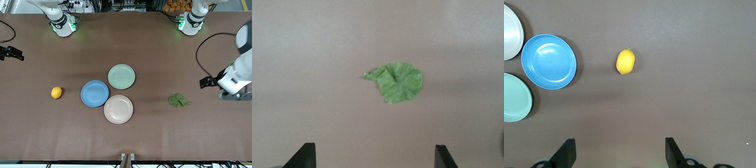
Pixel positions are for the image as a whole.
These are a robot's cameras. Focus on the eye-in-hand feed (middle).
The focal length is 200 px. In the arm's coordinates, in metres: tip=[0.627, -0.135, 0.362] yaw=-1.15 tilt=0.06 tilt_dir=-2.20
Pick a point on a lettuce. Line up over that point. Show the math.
Lettuce: pixel (397, 82)
Going straight down, the gripper lands at: (380, 83)
Gap right in the image ≈ 0.044 m
Gap up in the image ≈ 0.000 m
Image right, in the arm's axes = (cos(yaw), sin(yaw)) = (cos(-1.15), sin(-1.15)) = (0.408, -0.913)
Image up, in the arm's axes = (-sin(yaw), cos(yaw)) = (0.913, 0.408)
Move = gap right · image right + gap up · image up = 0.044 · (0.408, -0.913) + 0.000 · (0.913, 0.408) = (0.018, -0.040) m
New position = tip + move = (0.627, -0.135) + (0.018, -0.040) = (0.645, -0.175) m
Distance to move = √(0.018² + (-0.040)²) = 0.044 m
Already lined up (within 0.02 m)? 0.044 ≥ 0.02, so no
